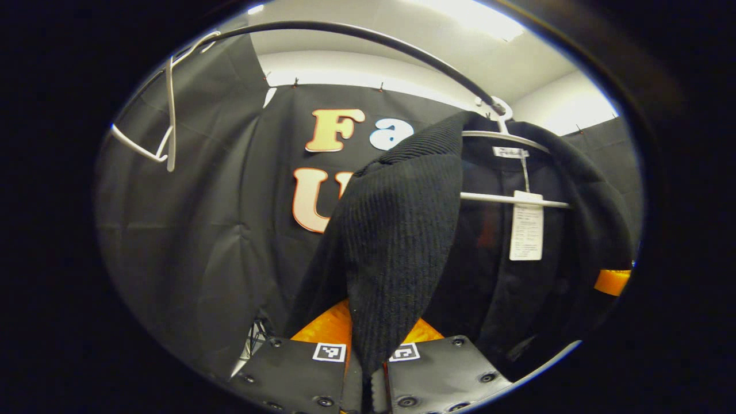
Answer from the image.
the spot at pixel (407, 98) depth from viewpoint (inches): 36.1
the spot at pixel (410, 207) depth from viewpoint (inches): 3.8
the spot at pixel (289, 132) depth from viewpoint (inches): 32.4
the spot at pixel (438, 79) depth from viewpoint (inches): 44.7
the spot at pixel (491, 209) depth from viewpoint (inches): 6.8
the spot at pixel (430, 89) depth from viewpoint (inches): 42.0
